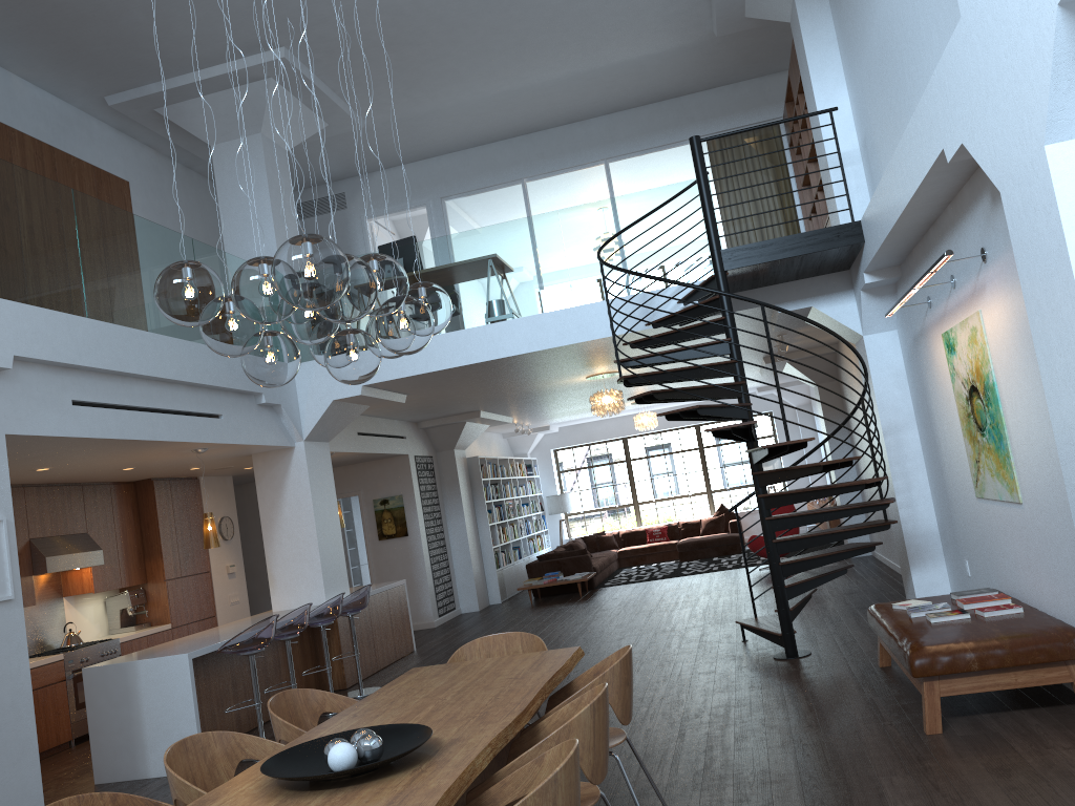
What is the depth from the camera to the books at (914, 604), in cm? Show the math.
Opposite edges: (892, 608), (930, 601)
Physical span across the view: about 26.2 cm
Apparent span = sqrt((930 - 892)^2 + (608 - 601)^2) = 39 px
Focal length: about 930 px
Distance = focal length * physical span / apparent span = 930 * 26.2 / 39 = 624.8 cm
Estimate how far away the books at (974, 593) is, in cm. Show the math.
Opposite edges: (950, 597), (997, 589)
Physical span across the view: about 31.4 cm
Apparent span = sqrt((997 - 950)^2 + (597 - 589)^2) = 48 px
Distance = focal length * physical span / apparent span = 930 * 31.4 / 48 = 608.4 cm
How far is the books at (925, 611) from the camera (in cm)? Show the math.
Opposite edges: (908, 614), (949, 604)
Physical span across the view: about 26.6 cm
Apparent span = sqrt((949 - 908)^2 + (614 - 604)^2) = 42 px
Distance = focal length * physical span / apparent span = 930 * 26.6 / 42 = 589.0 cm
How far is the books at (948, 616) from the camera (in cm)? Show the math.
Opposite edges: (926, 619), (970, 615)
Physical span across the view: about 26.4 cm
Apparent span = sqrt((970 - 926)^2 + (619 - 615)^2) = 44 px
Distance = focal length * physical span / apparent span = 930 * 26.4 / 44 = 558.0 cm
